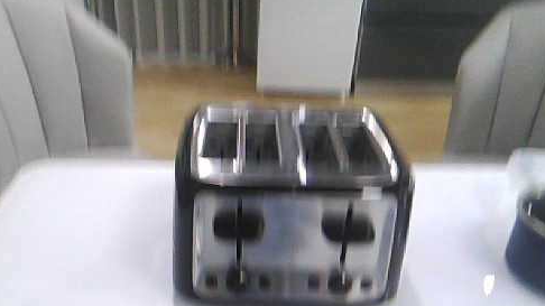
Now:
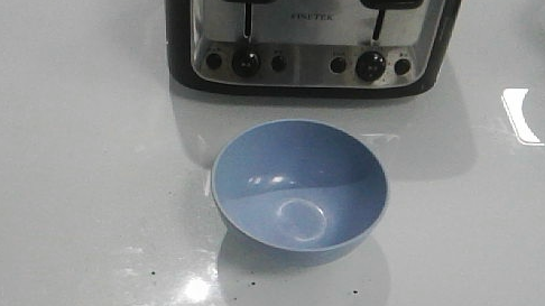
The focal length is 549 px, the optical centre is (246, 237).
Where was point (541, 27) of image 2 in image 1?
[484, 245]
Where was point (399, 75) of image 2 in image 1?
[364, 290]
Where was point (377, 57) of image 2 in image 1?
[344, 277]
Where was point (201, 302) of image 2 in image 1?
out of view
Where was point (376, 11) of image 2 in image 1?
[339, 244]
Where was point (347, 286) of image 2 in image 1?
out of view
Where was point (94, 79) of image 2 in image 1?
[110, 295]
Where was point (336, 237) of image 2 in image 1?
out of view
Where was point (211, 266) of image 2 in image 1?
out of view
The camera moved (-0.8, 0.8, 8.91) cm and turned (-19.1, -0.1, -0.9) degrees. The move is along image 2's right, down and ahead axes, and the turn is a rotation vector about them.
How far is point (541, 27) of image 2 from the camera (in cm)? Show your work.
Match in image 1: (484, 245)
Lens distortion: small
Without the rotation = (484, 245) rotated by (19.1, 0.1, 0.9) degrees = (499, 60)
Parallax in x = 499 - 541 = -42 px
Pixels from centre = 499 - 246 = 253 px
Depth = (focal length * move right - pixels from centre * move ahead) / parallax = (549 * (-0.8) - 253 * 8.91) / (-42) = (-439.2 - 2254.23) / (-42) = -2693.43 / (-42) = 64.1 cm
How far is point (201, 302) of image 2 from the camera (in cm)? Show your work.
Match in image 1: out of view, so can't triangulate
Estimated depth: about 41.8 cm
